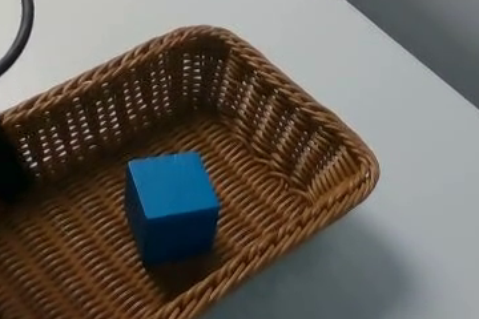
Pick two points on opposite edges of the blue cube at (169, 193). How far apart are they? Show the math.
Actual span ≈ 7.2 cm
Endpoints: (164, 155), (180, 259)
Span in pixels = √((180 − 164)² + (259 − 155)²) = 105 px
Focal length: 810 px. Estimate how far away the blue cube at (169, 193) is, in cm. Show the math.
Distance = focal length × actual span / span in pixels = 810 × 7.2 / 105 = 55.5 cm
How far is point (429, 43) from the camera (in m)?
0.773
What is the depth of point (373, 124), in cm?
66.9
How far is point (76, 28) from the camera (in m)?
0.706
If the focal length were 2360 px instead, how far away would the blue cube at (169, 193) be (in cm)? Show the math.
Distance = focal length × actual span / span in pixels = 2360 × 7.2 / 105 = 161.8 cm
